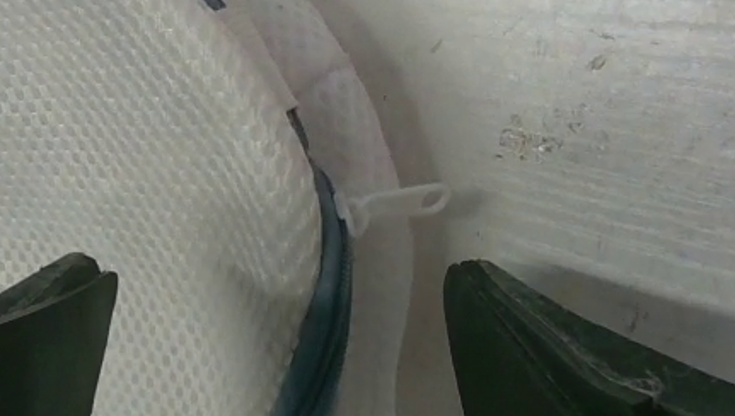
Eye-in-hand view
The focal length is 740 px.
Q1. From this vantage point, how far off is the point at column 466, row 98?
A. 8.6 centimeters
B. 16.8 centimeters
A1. B

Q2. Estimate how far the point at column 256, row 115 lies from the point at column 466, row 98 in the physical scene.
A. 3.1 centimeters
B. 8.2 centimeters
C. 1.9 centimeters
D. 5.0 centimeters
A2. D

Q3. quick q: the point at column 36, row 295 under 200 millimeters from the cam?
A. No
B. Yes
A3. B

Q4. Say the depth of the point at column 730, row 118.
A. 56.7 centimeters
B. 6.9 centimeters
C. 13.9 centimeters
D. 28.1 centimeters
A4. C

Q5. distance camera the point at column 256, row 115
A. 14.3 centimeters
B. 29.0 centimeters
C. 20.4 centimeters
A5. A

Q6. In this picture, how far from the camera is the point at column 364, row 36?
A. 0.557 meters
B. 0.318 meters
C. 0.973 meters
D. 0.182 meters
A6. D

